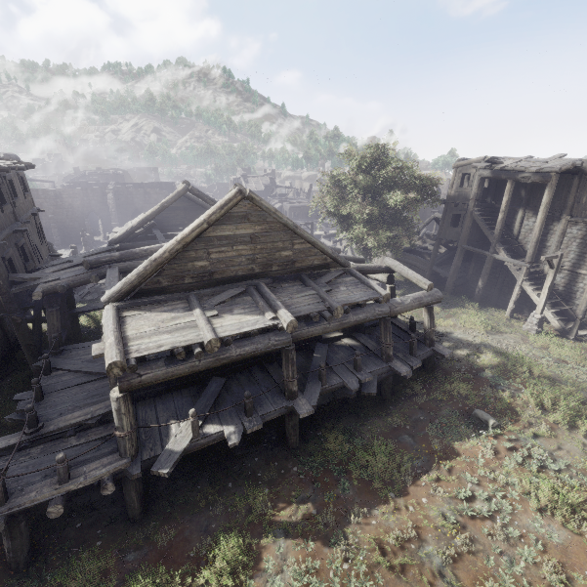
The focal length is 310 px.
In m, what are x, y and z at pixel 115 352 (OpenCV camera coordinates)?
(-4.13, 1.36, 7.38)

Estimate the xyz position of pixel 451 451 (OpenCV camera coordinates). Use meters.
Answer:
(4.82, 4.80, 9.50)

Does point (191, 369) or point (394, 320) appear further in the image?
point (394, 320)

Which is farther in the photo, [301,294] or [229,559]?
[301,294]

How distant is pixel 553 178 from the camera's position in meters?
17.0

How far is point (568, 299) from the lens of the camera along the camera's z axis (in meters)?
18.9

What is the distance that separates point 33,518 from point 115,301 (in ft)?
19.3

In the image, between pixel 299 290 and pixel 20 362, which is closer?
pixel 299 290

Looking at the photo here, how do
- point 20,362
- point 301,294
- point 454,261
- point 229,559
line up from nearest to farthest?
point 229,559, point 301,294, point 20,362, point 454,261

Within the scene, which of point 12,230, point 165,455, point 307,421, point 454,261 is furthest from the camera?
point 454,261

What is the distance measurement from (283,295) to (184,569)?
7.30 meters

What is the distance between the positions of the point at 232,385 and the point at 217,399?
2.71 feet

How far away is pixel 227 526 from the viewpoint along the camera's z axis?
26.7 ft

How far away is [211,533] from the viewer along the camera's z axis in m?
8.04

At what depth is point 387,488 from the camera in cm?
866

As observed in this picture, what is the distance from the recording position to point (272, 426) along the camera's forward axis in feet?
37.7

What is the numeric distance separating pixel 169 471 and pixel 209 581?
2359mm

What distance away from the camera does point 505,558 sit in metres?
6.75

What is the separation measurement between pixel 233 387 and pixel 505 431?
28.5 feet

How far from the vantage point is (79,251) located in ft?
124

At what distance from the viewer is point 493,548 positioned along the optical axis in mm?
6886

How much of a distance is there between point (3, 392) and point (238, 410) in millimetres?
10935

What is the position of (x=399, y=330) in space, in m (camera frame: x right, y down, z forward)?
(4.85, 1.68, 14.15)
